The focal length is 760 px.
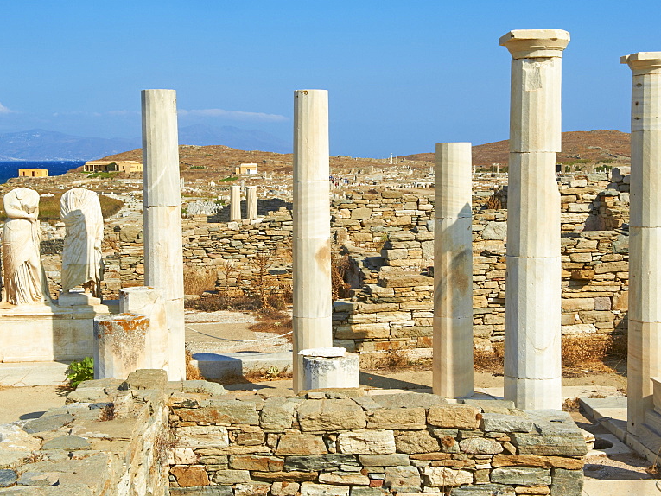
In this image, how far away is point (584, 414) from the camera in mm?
10330

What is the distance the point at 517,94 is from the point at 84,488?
5917mm

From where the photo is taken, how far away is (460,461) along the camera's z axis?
21.6 ft

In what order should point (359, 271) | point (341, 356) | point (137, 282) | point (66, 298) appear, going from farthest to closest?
point (137, 282), point (359, 271), point (66, 298), point (341, 356)

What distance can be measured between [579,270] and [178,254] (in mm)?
7030

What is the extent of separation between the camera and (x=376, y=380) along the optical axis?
11.5m

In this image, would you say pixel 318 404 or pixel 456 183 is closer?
pixel 318 404

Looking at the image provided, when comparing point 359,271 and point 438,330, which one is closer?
point 438,330

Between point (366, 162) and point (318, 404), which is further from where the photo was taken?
point (366, 162)

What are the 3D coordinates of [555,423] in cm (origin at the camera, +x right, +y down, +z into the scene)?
(193, 151, 660)

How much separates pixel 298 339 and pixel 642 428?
4.28 metres

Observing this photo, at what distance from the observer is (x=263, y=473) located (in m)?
6.63

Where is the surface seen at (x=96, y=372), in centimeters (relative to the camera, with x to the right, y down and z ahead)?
(-252, 134, 818)

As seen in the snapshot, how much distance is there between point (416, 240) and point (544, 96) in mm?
6423

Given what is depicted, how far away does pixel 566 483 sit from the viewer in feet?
21.5

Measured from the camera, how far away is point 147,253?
402 inches

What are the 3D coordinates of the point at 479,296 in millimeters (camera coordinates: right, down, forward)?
(2523, 824, 12919)

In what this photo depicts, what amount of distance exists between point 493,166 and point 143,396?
39.6 meters

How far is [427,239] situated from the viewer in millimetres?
14297

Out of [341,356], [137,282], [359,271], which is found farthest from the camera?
[137,282]

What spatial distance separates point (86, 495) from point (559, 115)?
6143mm

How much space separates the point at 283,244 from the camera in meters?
19.2

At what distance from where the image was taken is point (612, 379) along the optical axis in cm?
1174
